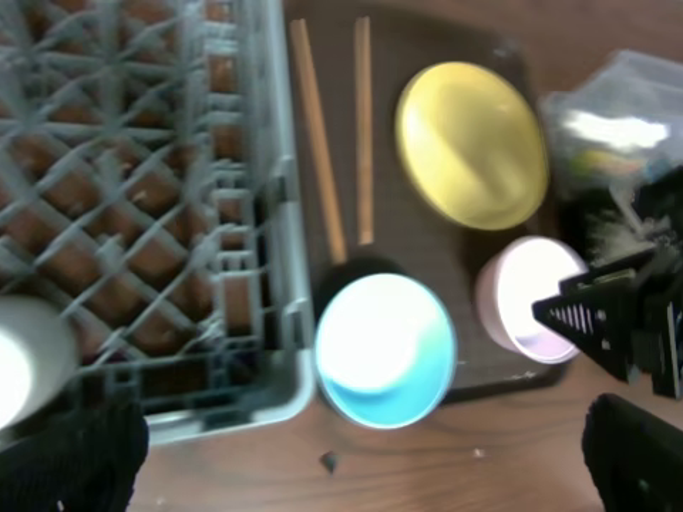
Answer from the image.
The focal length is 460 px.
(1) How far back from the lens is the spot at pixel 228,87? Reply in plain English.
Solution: Close to 397 mm.
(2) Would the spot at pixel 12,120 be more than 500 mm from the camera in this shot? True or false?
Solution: false
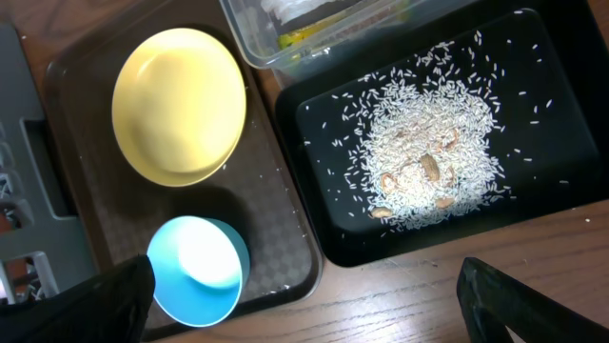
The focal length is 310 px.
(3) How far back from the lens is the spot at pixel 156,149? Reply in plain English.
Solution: Close to 390 mm.
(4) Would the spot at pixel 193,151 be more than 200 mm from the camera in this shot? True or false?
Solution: true
